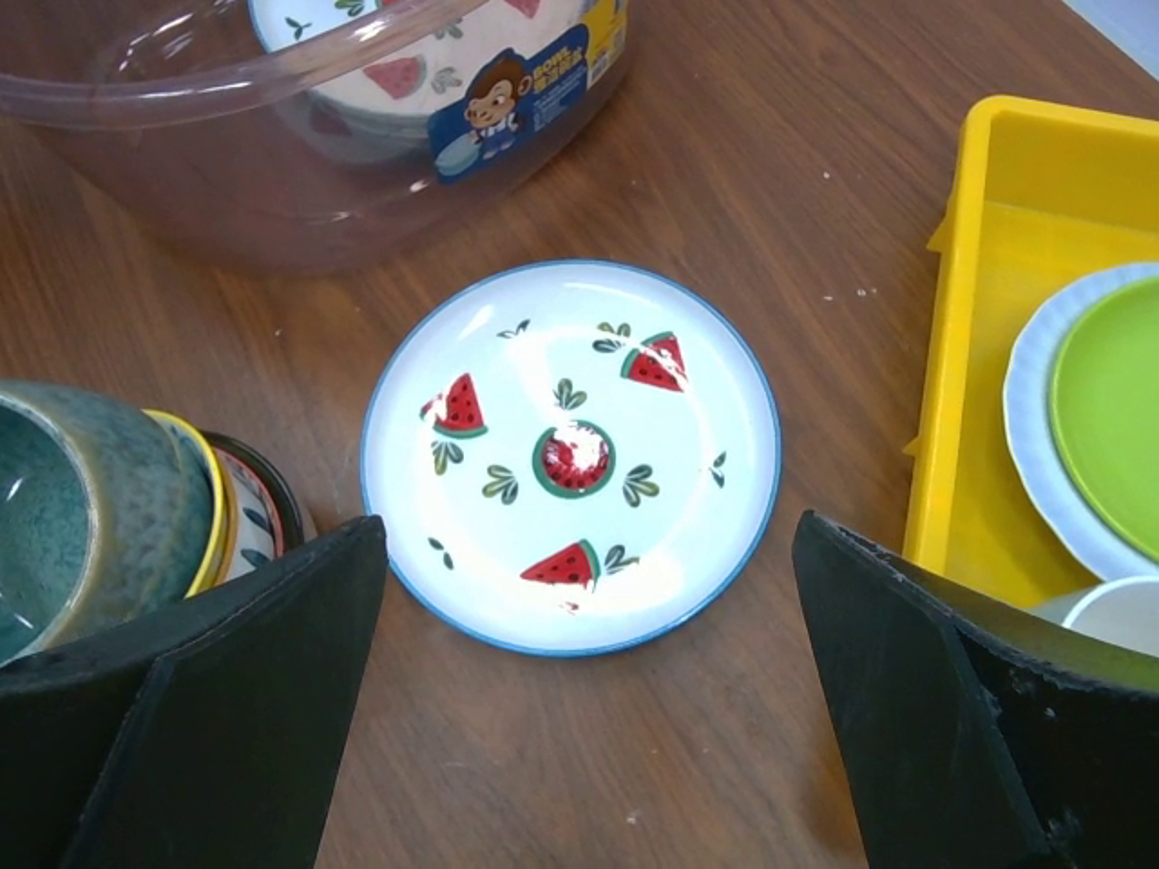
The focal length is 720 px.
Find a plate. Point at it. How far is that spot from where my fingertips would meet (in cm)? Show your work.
Where the fingertips would meet: pixel (587, 531), depth ≈ 14.9 cm
Plate: pixel (573, 429), depth ≈ 36.6 cm
Forward = object depth - fingertip depth = 36.6 - 14.9 = 21.7 cm
Right of the fingertips ≈ -0.9 cm
Down from the fingertips ≈ -2.6 cm
Straight-line distance = √(forward² + right² + down²) = √(21.7² + (-0.9)² + (-2.6)²) = 21.9 cm
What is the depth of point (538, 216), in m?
0.423
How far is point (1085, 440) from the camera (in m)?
0.321
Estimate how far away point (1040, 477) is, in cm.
31.4
